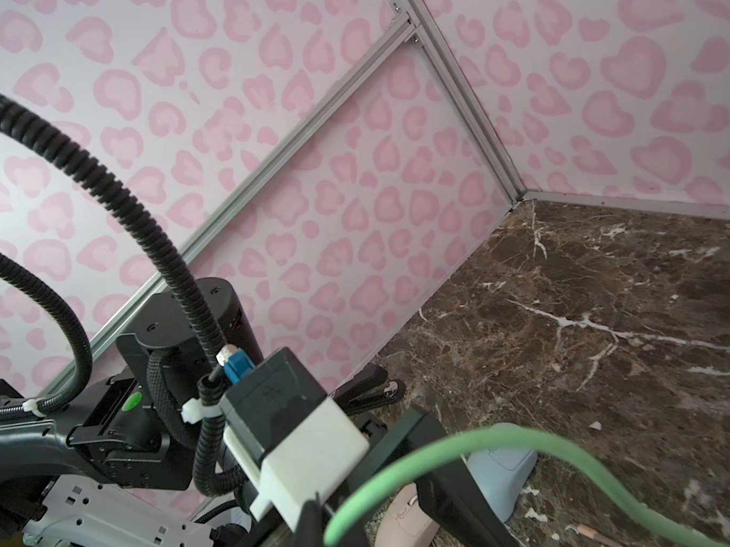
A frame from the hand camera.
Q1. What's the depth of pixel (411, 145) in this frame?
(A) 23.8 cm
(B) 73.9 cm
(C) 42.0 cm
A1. (B)

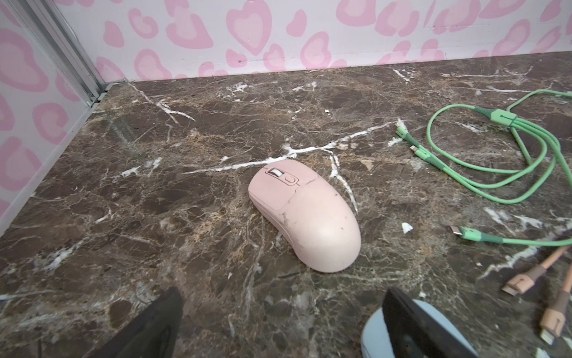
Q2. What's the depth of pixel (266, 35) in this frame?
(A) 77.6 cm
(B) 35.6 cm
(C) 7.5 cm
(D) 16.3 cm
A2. (B)

